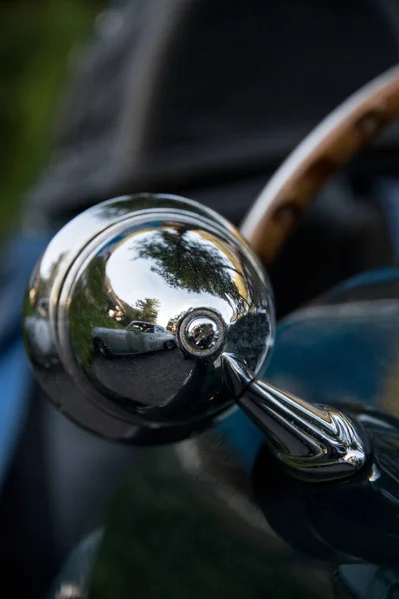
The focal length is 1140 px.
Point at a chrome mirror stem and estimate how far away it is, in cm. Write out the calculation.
Pixel: (299, 428)
Edge pixels: (223, 367), (358, 470)
Size in pixels = sqrt((358 - 223)**2 + (470 - 367)**2) = 170 px
Physical size ~ 7.6 cm
Depth = focal length * physical size / size in pixels = 1140 * 7.6 / 170 = 51.0 cm
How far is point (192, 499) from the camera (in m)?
0.618
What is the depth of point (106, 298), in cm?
50.4
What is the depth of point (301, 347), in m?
0.660
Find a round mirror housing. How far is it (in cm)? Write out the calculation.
Pixel: (145, 317)
Edge pixels: (65, 413), (226, 222)
Size in pixels = sqrt((226 - 65)**2 + (413 - 222)**2) = 250 px
Physical size ~ 11.3 cm
Depth = focal length * physical size / size in pixels = 1140 * 11.3 / 250 = 51.5 cm
